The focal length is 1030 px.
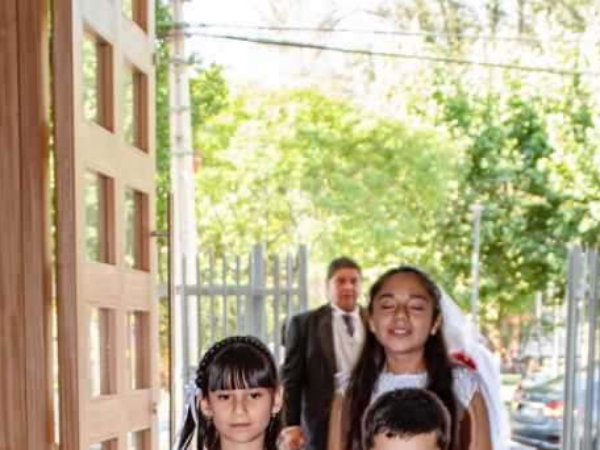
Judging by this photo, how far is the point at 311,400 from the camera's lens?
5511 mm

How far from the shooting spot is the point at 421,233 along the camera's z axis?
1815cm

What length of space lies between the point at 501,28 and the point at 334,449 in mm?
17264

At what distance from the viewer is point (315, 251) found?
57.8 feet

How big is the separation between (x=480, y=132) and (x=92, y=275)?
1506cm

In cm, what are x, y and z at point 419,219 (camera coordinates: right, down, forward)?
(209, -10, 1804)

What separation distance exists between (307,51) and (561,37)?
187 inches

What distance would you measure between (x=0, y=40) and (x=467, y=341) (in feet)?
6.61

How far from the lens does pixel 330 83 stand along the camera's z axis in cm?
1888

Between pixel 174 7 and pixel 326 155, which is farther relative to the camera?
pixel 326 155

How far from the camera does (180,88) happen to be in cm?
1408

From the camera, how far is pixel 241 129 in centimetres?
1745

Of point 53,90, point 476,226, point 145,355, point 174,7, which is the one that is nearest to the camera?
point 53,90

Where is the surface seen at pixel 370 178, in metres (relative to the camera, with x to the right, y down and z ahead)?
(1.19, -0.79, 17.30)

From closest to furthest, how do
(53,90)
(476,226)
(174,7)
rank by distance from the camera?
1. (53,90)
2. (174,7)
3. (476,226)

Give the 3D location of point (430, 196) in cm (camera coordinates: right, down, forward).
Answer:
(225, -49, 1768)

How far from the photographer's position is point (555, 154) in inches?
667

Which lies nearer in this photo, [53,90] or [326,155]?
[53,90]

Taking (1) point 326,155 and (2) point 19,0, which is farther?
(1) point 326,155

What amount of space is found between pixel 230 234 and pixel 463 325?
13.9 meters

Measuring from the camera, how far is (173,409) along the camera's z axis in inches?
140

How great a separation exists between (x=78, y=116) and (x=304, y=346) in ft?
9.32

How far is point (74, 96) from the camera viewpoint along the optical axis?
9.73ft
